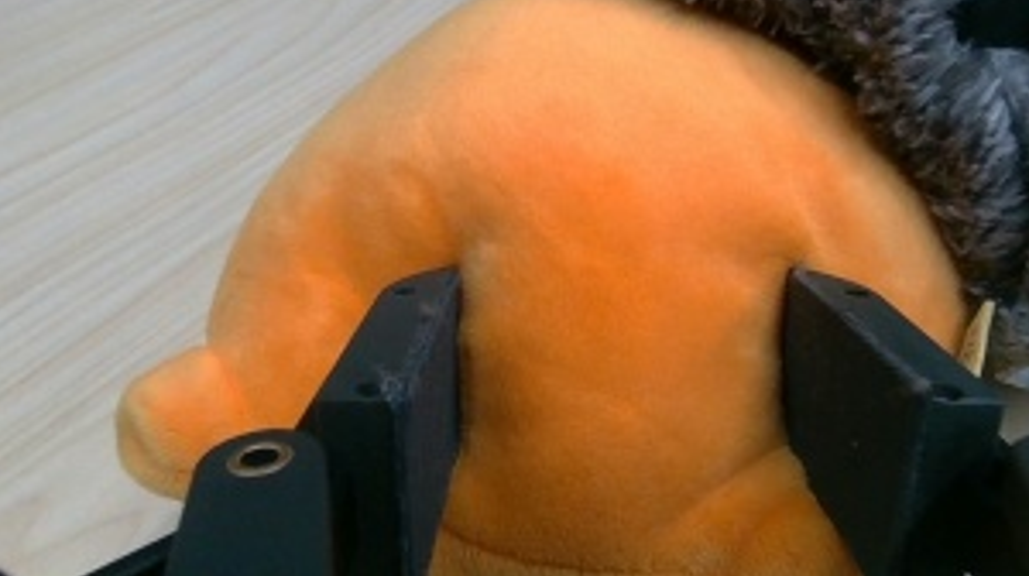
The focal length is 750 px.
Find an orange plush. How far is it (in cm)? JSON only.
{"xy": [595, 149], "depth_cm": 10.4}
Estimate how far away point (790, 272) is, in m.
0.094
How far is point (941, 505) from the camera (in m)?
0.069
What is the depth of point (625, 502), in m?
0.089
